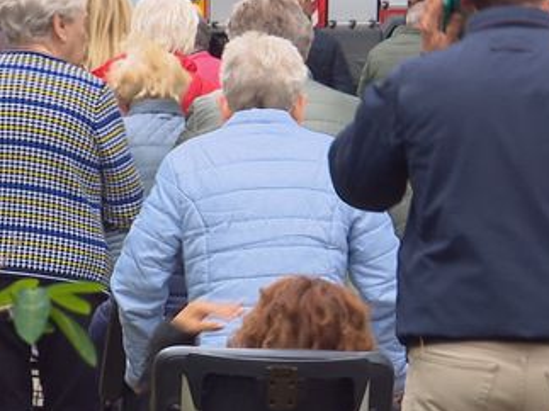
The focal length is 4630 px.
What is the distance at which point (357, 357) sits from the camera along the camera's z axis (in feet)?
31.5

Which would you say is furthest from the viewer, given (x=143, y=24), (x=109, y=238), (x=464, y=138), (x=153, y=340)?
(x=143, y=24)

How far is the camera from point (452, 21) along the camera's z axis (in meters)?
10.3

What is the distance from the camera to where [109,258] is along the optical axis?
44.9 feet

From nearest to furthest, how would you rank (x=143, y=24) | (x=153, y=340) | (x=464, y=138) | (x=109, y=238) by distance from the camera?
(x=464, y=138), (x=153, y=340), (x=109, y=238), (x=143, y=24)

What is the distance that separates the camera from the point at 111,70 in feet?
50.3

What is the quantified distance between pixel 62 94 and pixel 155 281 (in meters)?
1.47

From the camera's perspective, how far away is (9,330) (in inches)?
507

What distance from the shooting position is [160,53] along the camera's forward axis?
15.1 m

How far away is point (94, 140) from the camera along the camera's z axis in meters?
12.8

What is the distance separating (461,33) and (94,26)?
21.7 ft

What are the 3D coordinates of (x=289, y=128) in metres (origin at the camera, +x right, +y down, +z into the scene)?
(0.04, -0.20, 11.76)

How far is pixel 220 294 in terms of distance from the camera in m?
11.1

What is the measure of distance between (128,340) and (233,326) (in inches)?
26.6

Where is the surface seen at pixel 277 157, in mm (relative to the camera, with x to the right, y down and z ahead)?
(8, -120, 11505)

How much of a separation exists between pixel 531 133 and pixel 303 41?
783 cm

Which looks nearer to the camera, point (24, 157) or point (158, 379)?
point (158, 379)

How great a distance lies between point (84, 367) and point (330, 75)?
471 inches

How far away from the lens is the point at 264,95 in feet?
39.0

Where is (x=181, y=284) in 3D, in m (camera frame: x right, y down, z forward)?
(-0.25, 0.21, 12.27)

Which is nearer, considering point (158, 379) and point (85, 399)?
point (158, 379)

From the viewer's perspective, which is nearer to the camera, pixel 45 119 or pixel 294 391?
pixel 294 391

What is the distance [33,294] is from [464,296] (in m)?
3.53
